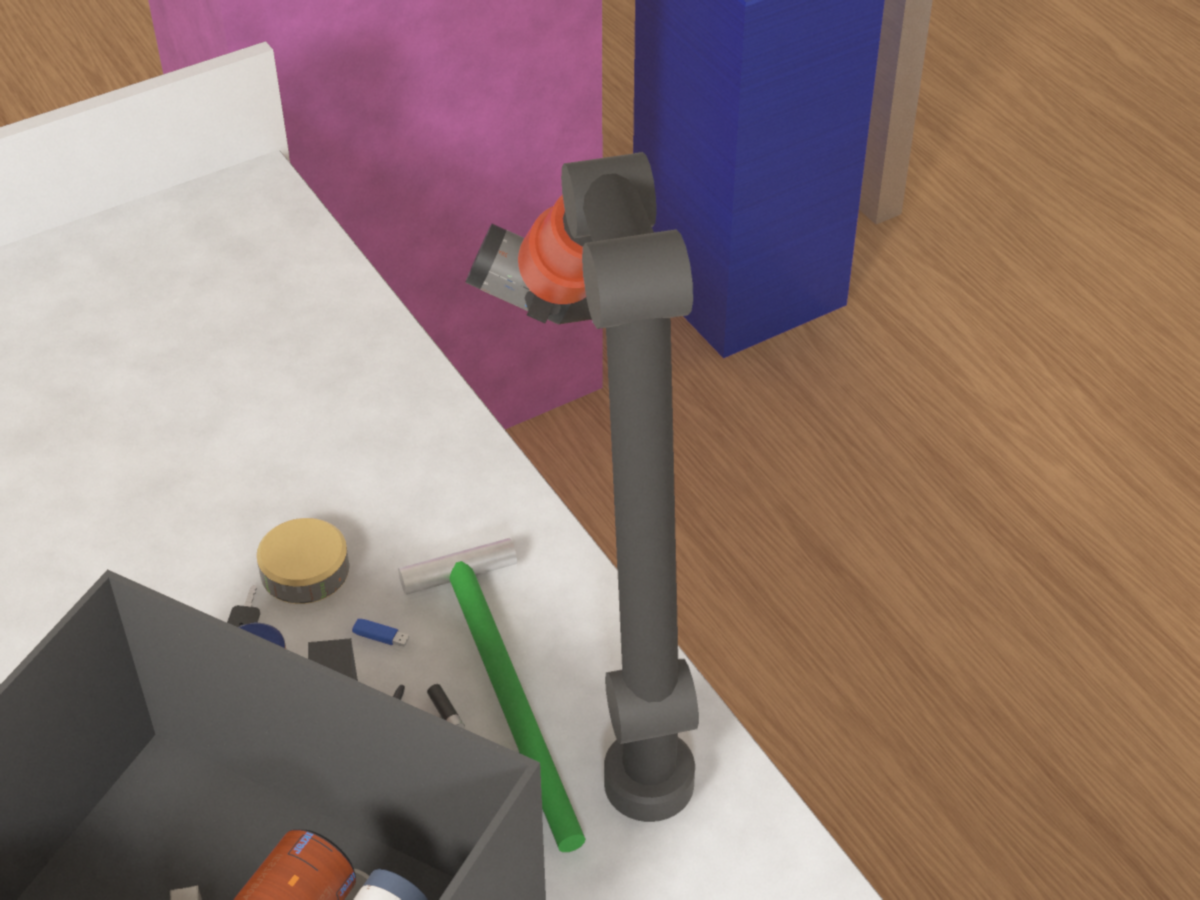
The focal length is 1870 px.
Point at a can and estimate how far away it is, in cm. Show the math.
Pixel: (303, 560)
Endpoints: (258, 568), (347, 553)
Apparent span = sqrt((347 - 258)**2 + (568 - 553)**2) = 90 px
True span ~ 8.4 cm
Depth = focal length * true span / apparent span = 1870 * 8.4 / 90 = 174.5 cm
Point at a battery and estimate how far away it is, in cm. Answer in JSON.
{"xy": [444, 705], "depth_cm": 166.7}
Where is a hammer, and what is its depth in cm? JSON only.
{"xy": [500, 669], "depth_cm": 168.0}
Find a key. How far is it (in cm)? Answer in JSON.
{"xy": [245, 611], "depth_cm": 175.5}
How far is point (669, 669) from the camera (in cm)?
149.1
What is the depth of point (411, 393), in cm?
196.3
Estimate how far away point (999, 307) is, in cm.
343.6
